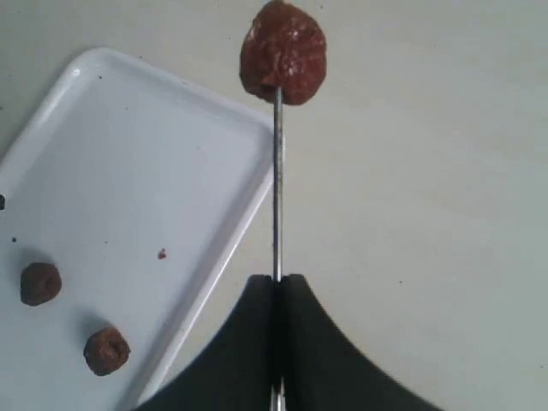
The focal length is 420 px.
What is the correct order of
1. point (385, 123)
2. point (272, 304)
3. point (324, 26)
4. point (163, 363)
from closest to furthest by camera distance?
point (272, 304), point (163, 363), point (385, 123), point (324, 26)

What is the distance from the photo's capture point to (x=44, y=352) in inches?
10.73

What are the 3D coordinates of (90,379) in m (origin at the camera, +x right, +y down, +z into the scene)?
(-0.112, 0.118, 0.261)

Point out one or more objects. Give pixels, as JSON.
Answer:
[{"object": "skewer", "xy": [276, 189]}]

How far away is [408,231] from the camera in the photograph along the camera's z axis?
247mm

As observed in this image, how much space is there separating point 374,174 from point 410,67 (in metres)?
0.077

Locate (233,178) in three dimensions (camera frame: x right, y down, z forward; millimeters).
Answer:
(-26, -6, 279)

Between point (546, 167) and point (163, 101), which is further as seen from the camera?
point (163, 101)

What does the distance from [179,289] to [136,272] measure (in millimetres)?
32

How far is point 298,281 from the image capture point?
11.0 centimetres

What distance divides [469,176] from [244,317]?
7.95 inches

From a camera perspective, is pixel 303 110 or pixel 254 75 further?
pixel 303 110

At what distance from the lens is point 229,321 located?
90mm

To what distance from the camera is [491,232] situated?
23.7 cm

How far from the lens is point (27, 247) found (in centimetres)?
29.7

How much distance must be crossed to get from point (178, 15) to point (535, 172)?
0.890ft

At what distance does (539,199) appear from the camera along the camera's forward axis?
0.237 meters

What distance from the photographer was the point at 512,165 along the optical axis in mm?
245
